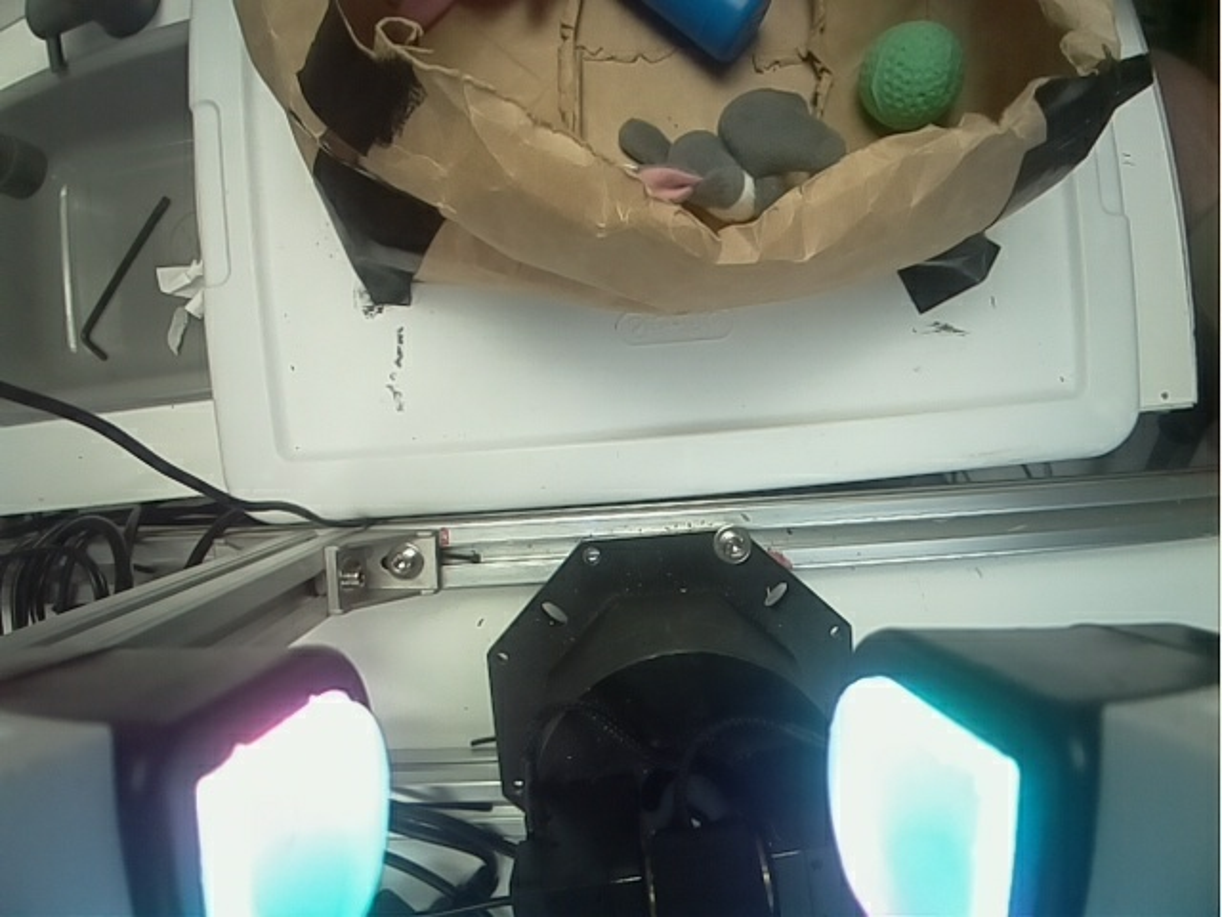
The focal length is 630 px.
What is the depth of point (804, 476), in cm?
27.5
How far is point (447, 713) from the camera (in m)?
0.324
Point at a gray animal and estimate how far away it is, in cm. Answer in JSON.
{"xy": [728, 172], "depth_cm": 24.1}
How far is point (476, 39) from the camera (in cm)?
27.2
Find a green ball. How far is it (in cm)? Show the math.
Position in the image: (909, 85)
Opposite edges: (860, 76), (963, 76)
Span in the image = 963 - 860 = 103 px
Real span ≈ 3.9 cm
Distance from the camera = focal length × real span / span in the image = 630 × 3.9 / 103 = 23.9 cm
